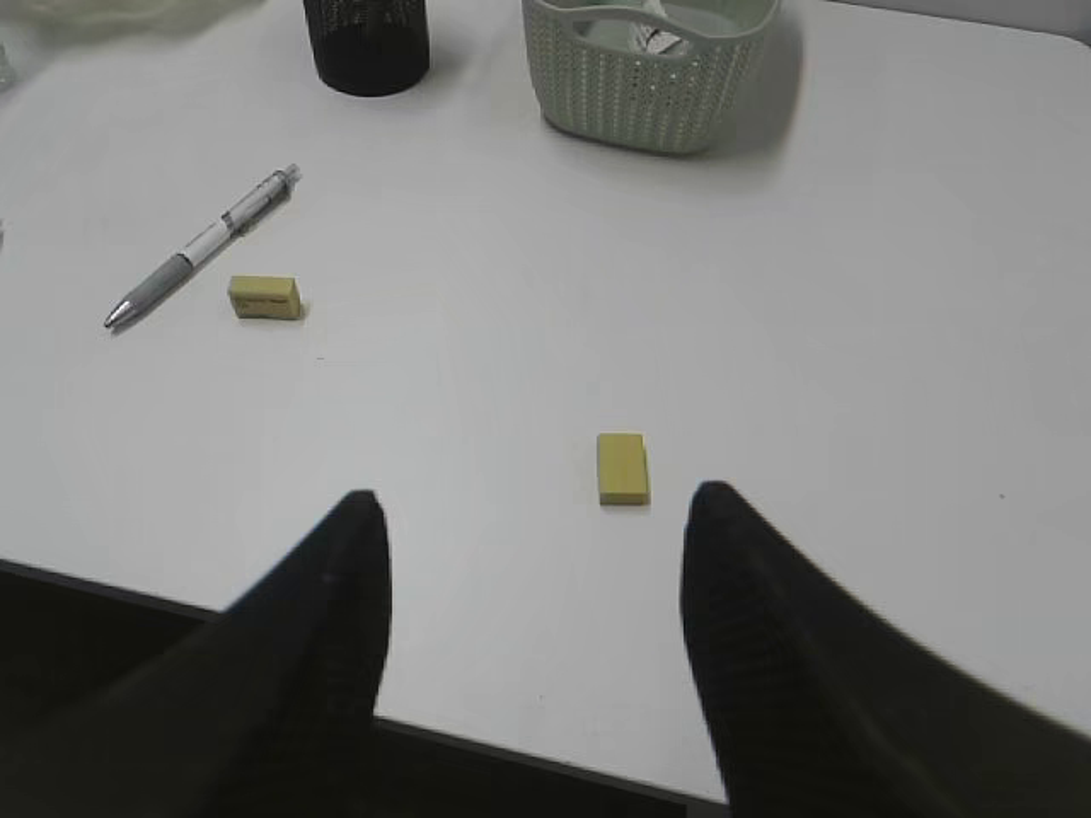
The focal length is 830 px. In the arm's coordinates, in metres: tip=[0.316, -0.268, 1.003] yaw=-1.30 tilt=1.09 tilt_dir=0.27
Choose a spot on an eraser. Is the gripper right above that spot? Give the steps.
Eraser: pixel (623, 459)
Going straight down, the gripper lands: below the image
Error right in the image ≈ 0.043 m
Error up in the image ≈ 0.149 m
Image right, in the arm's axes = (cos(yaw), sin(yaw)) = (cos(-1.30), sin(-1.30)) = (0.267, -0.964)
Image up, in the arm's axes = (-sin(yaw), cos(yaw)) = (0.964, 0.267)
Move = error right × image right + error up × image up = 0.043 × (0.267, -0.964) + 0.149 × (0.964, 0.267) = (0.155, -0.002) m
New position = tip + move = (0.316, -0.268) + (0.155, -0.002) = (0.471, -0.270) m
Distance to move = √(0.155² + (-0.002)²) = 0.155 m
Lined up (within 0.02 m)? 0.155 ≥ 0.02, so no
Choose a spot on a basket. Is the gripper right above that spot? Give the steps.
Basket: pixel (607, 92)
Going straight down, the gripper lands: below the image
Error right in the image ≈ 0.049 m
Error up in the image ≈ 0.381 m
Image right, in the arm's axes = (cos(yaw), sin(yaw)) = (cos(-1.30), sin(-1.30)) = (0.267, -0.964)
Image up, in the arm's axes = (-sin(yaw), cos(yaw)) = (0.964, 0.267)
Move = error right × image right + error up × image up = 0.049 × (0.267, -0.964) + 0.381 × (0.964, 0.267) = (0.380, 0.054) m
New position = tip + move = (0.316, -0.268) + (0.380, 0.054) = (0.696, -0.214) m
Distance to move = √(0.380² + 0.054²) = 0.384 m
Lined up (within 0.02 m)? 0.384 ≥ 0.02, so no
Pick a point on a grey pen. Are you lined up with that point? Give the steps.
Grey pen: pixel (278, 186)
Going straight down, the gripper lands: below the image
Error right in the image ≈ -0.144 m
Error up in the image ≈ 0.338 m
Image right, in the arm's axes = (cos(yaw), sin(yaw)) = (cos(-1.30), sin(-1.30)) = (0.267, -0.964)
Image up, in the arm's axes = (-sin(yaw), cos(yaw)) = (0.964, 0.267)
Move = error right × image right + error up × image up = -0.144 × (0.267, -0.964) + 0.338 × (0.964, 0.267) = (0.287, 0.229) m
New position = tip + move = (0.316, -0.268) + (0.287, 0.229) = (0.603, -0.039) m
Distance to move = √(0.287² + 0.229²) = 0.367 m
Lined up (within 0.02 m)? 0.367 ≥ 0.02, so no
